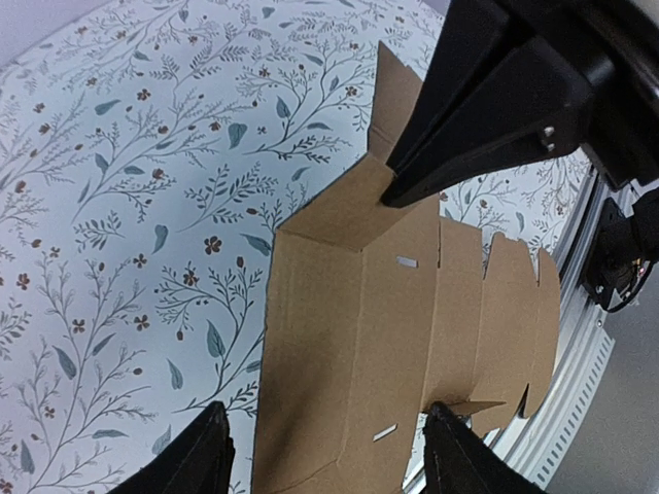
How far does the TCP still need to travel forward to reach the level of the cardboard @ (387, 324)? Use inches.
3.1 inches more.
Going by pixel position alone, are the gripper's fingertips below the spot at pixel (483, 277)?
Yes.
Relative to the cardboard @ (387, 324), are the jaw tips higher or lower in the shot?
The jaw tips are lower in the shot.
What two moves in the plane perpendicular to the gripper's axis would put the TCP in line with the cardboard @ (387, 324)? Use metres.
Move 0.031 metres right and 0.026 metres down.
